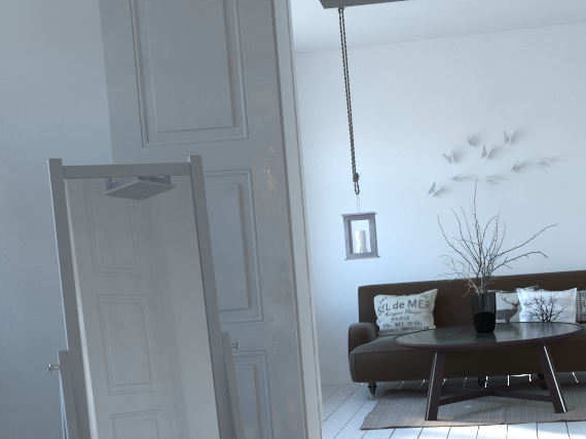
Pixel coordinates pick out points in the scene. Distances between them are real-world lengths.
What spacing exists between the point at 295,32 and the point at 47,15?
3326 mm

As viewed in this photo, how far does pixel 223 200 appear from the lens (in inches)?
143

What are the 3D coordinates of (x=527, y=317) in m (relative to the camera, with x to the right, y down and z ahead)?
(1.78, 0.74, 6.75)

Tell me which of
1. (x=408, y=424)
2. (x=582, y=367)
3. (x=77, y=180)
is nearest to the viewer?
(x=77, y=180)

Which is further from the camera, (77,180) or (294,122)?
(294,122)

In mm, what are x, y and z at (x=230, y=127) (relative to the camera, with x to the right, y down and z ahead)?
(-241, -356, 3653)

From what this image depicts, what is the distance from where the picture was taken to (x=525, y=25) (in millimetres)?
7265

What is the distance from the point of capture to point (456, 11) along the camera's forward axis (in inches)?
265

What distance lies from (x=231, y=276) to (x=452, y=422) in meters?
2.57

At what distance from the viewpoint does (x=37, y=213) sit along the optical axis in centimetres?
396

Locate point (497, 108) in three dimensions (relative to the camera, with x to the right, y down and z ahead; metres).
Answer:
(1.66, -0.91, 7.41)

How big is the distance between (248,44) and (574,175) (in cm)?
436

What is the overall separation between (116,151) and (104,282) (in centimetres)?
88

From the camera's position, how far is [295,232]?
374 centimetres

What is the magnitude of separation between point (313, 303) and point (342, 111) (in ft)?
13.1

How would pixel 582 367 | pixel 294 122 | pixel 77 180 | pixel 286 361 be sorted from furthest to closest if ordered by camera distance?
pixel 582 367
pixel 294 122
pixel 286 361
pixel 77 180

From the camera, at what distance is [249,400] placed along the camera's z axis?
3.60 m

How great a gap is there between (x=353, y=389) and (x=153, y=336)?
15.1 ft

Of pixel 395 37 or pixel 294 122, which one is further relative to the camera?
pixel 395 37

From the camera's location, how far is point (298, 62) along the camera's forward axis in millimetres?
7808

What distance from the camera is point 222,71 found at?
3.65 m

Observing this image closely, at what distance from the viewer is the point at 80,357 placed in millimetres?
2864

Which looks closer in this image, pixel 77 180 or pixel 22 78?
pixel 77 180
